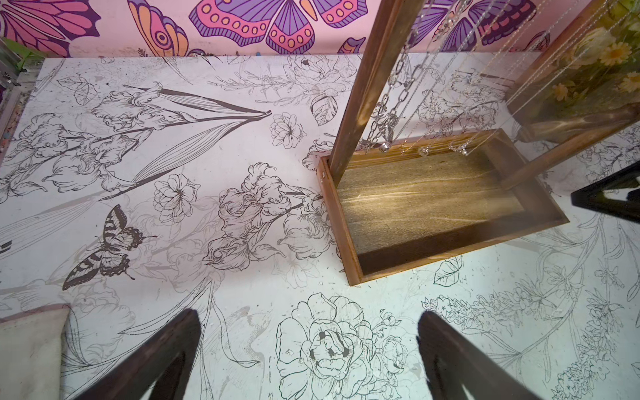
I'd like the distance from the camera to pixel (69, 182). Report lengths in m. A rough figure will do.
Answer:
0.28 metres
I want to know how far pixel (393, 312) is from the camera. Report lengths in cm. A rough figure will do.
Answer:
26 centimetres
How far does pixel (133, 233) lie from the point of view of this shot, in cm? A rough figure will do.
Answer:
26 centimetres
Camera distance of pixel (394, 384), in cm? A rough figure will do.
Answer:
23 centimetres
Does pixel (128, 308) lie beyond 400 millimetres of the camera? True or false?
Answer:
false
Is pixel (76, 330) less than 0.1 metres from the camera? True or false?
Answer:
false
